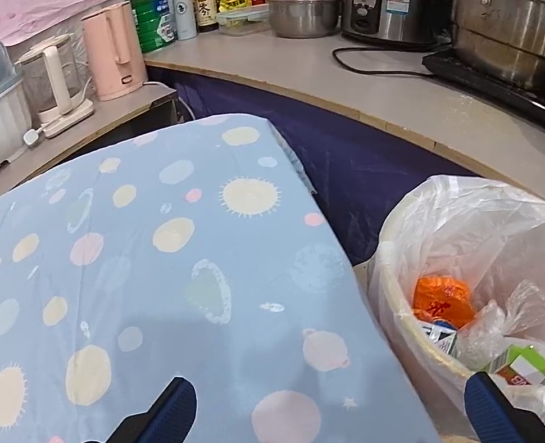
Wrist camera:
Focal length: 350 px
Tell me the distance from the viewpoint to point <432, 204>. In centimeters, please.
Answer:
Point <432, 204> has a depth from the camera of 32.9 cm.
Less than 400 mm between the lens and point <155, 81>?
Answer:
nope
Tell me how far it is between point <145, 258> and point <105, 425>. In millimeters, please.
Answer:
A straight line from point <145, 258> to point <105, 425> would be 165 mm long.
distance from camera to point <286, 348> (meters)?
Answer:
The depth of point <286, 348> is 0.251 m.
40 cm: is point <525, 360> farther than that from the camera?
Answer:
nope
